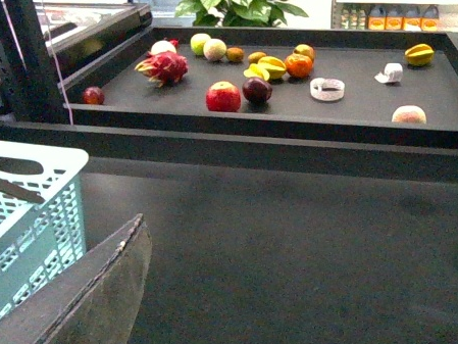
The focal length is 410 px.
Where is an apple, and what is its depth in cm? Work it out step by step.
Position in the image: (222, 95)
Opposite edges: (206, 96), (240, 96)
Size in pixels = 240 − 206 = 34 px
Actual size ≈ 8.9 cm
Distance = focal length × actual size ÷ size in pixels = 410 × 8.9 ÷ 34 = 107.3 cm
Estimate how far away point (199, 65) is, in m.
1.41
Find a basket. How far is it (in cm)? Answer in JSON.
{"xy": [11, 245], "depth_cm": 45.9}
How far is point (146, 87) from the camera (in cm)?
126.6
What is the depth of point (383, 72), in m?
1.31
